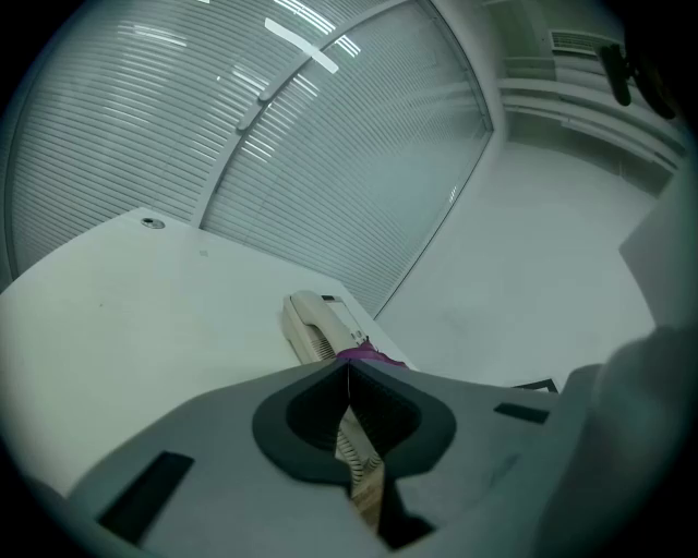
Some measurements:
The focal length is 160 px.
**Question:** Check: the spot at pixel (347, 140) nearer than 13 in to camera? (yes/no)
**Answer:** No.

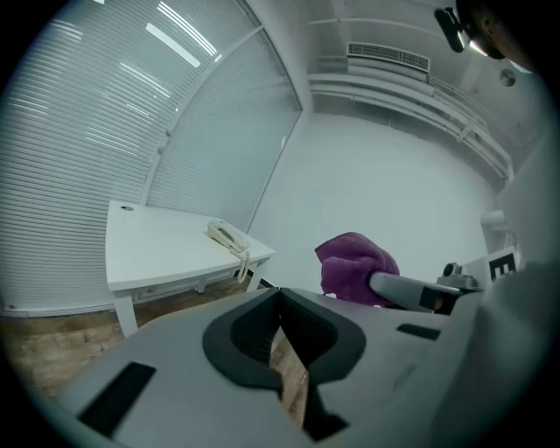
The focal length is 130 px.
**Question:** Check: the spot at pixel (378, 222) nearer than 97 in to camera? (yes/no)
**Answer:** Yes.

